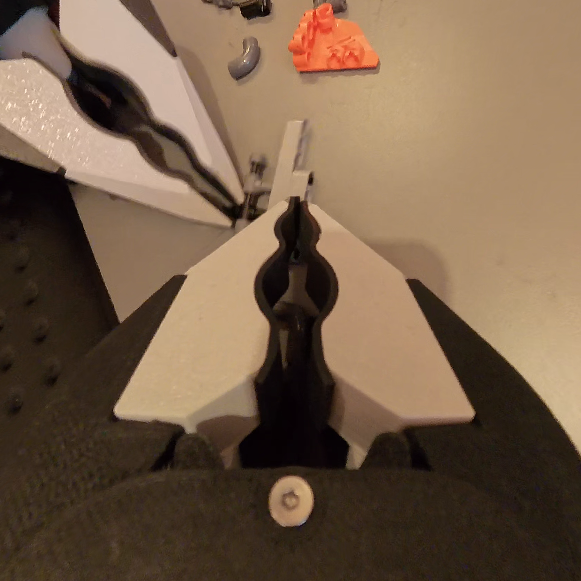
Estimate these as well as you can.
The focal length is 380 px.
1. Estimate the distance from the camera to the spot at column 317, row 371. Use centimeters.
7.5 cm
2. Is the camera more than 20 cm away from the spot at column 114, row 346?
No
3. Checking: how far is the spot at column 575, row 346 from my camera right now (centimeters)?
11.6 cm
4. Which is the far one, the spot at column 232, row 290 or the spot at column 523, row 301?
The spot at column 523, row 301
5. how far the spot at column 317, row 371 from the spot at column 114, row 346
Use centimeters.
4.1 cm
